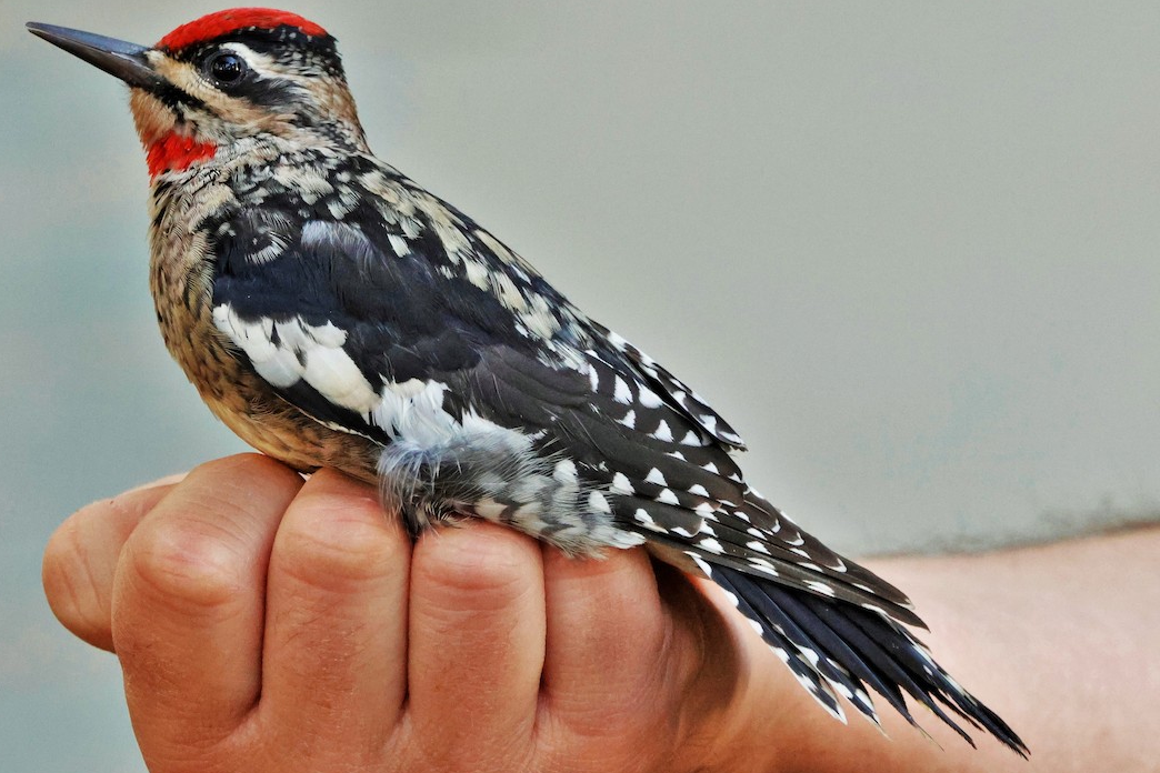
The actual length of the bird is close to eight inches.
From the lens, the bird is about ten inches away.
